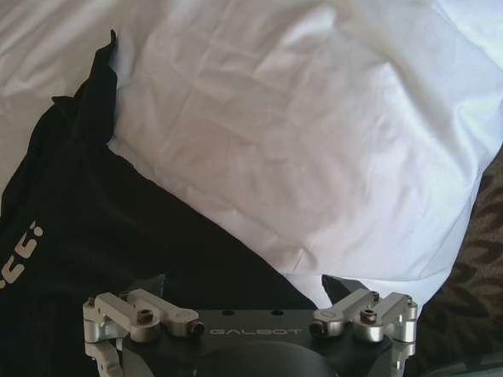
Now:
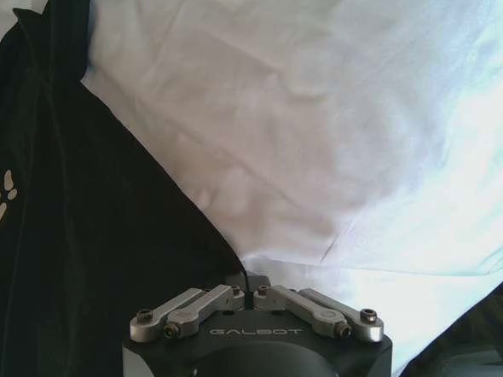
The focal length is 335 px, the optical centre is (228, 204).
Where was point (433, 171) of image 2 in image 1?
[362, 205]
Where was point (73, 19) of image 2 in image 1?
[105, 108]
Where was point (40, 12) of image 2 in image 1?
[72, 96]
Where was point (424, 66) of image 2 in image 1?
[348, 138]
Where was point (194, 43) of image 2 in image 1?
[197, 125]
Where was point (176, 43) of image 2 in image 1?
[184, 125]
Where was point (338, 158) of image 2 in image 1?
[299, 199]
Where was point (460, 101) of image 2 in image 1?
[372, 159]
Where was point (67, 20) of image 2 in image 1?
[101, 109]
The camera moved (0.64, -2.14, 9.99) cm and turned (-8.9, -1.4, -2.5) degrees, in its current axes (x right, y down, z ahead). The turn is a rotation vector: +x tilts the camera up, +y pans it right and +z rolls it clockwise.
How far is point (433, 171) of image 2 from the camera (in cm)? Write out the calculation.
Match in image 1: (362, 205)
Lens distortion: small
With the camera's turn undone = (362, 205) rotated by (8.9, 1.4, 2.5) degrees = (374, 159)
Parallax in x = 374 - 433 = -59 px
Pixels from centre = 374 - 228 = 146 px
Depth = (focal length * move right - pixels from centre * move ahead) / parallax = (335 * 0.64 - 146 * 9.99) / (-59) = (214.4 - 1458.54) / (-59) = -1244.14 / (-59) = 21.1 cm
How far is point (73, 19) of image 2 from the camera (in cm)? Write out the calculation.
Match in image 1: (105, 108)
Lens distortion: small
With the camera's turn undone = (105, 108) rotated by (8.9, 1.4, 2.5) degrees = (113, 44)
Parallax in x = 113 - 73 = 40 px
Pixels from centre = 113 - 228 = -115 px
Depth = (focal length * move right - pixels from centre * move ahead) / parallax = (335 * 0.64 - (-115) * 9.99) / 40 = (214.4 - (-1148.85)) / 40 = 1363.25 / 40 = 34.1 cm
